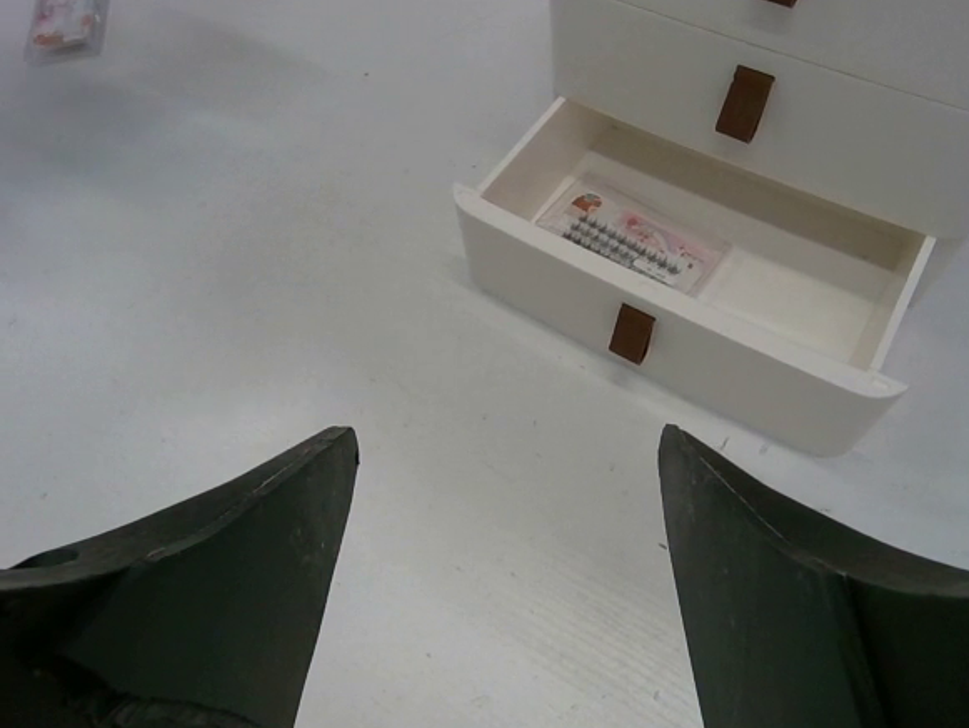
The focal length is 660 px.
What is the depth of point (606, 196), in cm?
47.0
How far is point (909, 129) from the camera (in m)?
0.314
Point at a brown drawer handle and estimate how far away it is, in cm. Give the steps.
Pixel: (751, 91)
Edges: (733, 138), (756, 70)
Apparent size = sqrt((756 - 733)^2 + (138 - 70)^2) = 72 px
True size: about 3.5 cm
Distance from the camera = focal length * true size / apparent size = 660 * 3.5 / 72 = 32.1 cm
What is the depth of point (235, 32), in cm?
60.2
